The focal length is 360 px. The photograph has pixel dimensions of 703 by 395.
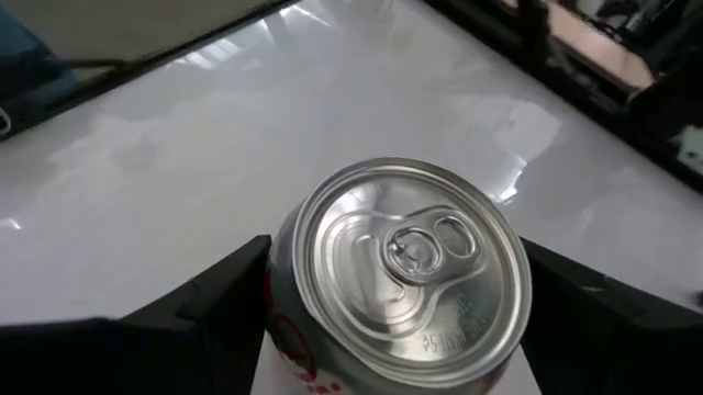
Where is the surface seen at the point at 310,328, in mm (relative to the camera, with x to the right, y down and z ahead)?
(-8, 26, 69)

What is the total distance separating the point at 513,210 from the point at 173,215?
0.866 ft

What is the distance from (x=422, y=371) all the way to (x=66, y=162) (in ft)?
0.87

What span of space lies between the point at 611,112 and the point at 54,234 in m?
0.50

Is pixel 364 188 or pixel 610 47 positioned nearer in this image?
pixel 364 188

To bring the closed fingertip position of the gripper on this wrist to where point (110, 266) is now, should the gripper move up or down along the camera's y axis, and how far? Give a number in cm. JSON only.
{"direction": "down", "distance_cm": 2.3}

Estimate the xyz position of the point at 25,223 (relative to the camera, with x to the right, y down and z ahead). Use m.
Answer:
(-0.193, 0.016, 0.209)

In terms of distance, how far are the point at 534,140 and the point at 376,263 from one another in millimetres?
335

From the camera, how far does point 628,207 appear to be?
1.098 feet

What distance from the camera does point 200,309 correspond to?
0.201 ft

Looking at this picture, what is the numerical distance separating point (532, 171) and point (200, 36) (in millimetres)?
327

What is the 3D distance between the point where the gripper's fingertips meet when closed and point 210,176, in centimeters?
18.2

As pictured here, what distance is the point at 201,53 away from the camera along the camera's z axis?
30.6 cm

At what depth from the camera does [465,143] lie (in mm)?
326

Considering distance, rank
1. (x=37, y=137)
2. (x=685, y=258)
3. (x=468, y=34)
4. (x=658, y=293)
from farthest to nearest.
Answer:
(x=468, y=34) → (x=685, y=258) → (x=658, y=293) → (x=37, y=137)

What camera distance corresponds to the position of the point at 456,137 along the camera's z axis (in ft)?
1.07

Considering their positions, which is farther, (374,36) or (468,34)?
(468,34)

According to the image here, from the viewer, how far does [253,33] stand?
333 millimetres

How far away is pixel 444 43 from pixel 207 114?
0.889 ft

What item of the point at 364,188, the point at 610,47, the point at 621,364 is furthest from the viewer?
the point at 610,47

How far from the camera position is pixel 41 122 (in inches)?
9.48

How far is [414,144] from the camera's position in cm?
31.2

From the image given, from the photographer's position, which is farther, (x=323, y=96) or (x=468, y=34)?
(x=468, y=34)

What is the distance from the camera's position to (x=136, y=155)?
247 mm

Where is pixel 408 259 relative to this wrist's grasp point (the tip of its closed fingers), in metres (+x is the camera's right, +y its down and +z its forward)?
(0.002, -0.005, -0.033)

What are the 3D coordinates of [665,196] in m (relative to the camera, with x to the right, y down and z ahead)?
(0.319, 0.001, 0.355)

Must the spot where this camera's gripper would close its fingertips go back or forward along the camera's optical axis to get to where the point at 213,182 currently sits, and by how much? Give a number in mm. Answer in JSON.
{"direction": "forward", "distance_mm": 141}
